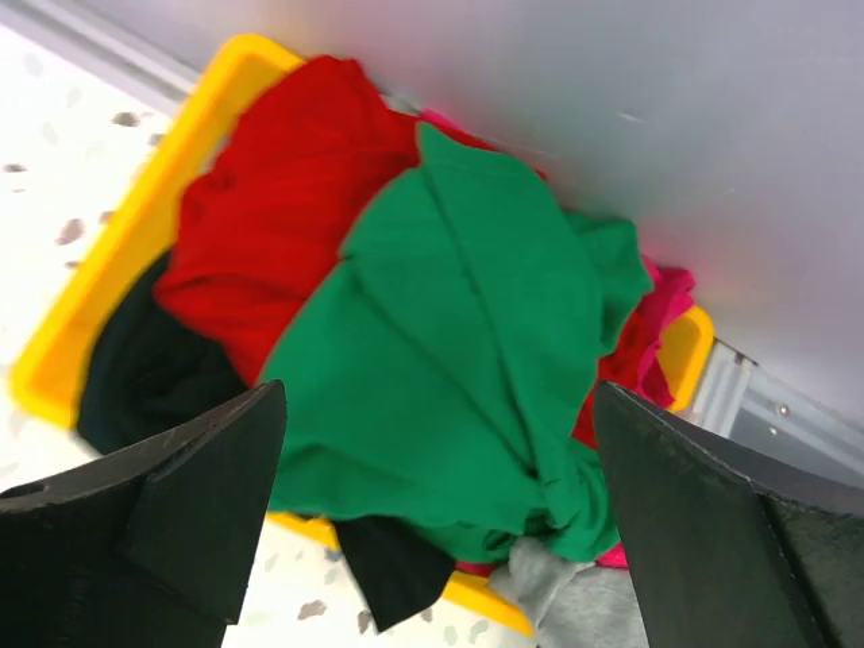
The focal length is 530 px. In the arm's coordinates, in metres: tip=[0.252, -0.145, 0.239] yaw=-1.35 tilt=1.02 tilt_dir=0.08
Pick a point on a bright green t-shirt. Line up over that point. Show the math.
Bright green t-shirt: pixel (459, 365)
Going straight down, the gripper lands at: (401, 397)
Gap right in the picture ≈ 0.022 m
Gap up in the picture ≈ 0.013 m
Picture right, in the arm's axes = (cos(yaw), sin(yaw)) = (cos(-1.35), sin(-1.35)) = (0.219, -0.976)
Picture up, in the arm's axes = (-sin(yaw), cos(yaw)) = (0.976, 0.219)
Move = gap right × picture right + gap up × picture up = 0.022 × (0.219, -0.976) + 0.013 × (0.976, 0.219) = (0.018, -0.019) m
New position = tip + move = (0.252, -0.145) + (0.018, -0.019) = (0.270, -0.164) m
Length of the move = √(0.018² + (-0.019)²) = 0.026 m
Already lined up (within 0.02 m)? 0.026 ≥ 0.02, so no
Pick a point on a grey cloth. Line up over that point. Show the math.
Grey cloth: pixel (567, 601)
Going straight down, the gripper lands at: (401, 397)
Gap right in the picture ≈ 0.107 m
Gap up in the picture ≈ -0.115 m
Picture right, in the arm's axes = (cos(yaw), sin(yaw)) = (cos(-1.35), sin(-1.35)) = (0.219, -0.976)
Picture up, in the arm's axes = (-sin(yaw), cos(yaw)) = (0.976, 0.219)
Move = gap right × picture right + gap up × picture up = 0.107 × (0.219, -0.976) + (-0.115) × (0.976, 0.219) = (-0.089, -0.130) m
New position = tip + move = (0.252, -0.145) + (-0.089, -0.130) = (0.163, -0.275) m
Length of the move = √((-0.089)² + (-0.130)²) = 0.158 m
Already lined up (within 0.02 m)? 0.158 ≥ 0.02, so no
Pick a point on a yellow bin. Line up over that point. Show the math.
Yellow bin: pixel (122, 257)
Going straight down, the gripper lands at: (401, 397)
Gap right in the picture ≈ -0.140 m
Gap up in the picture ≈ 0.075 m
Picture right, in the arm's axes = (cos(yaw), sin(yaw)) = (cos(-1.35), sin(-1.35)) = (0.219, -0.976)
Picture up, in the arm's axes = (-sin(yaw), cos(yaw)) = (0.976, 0.219)
Move = gap right × picture right + gap up × picture up = -0.140 × (0.219, -0.976) + 0.075 × (0.976, 0.219) = (0.043, 0.153) m
New position = tip + move = (0.252, -0.145) + (0.043, 0.153) = (0.295, 0.008) m
Length of the move = √(0.043² + 0.153²) = 0.159 m
Already lined up (within 0.02 m)? 0.159 ≥ 0.02, so no
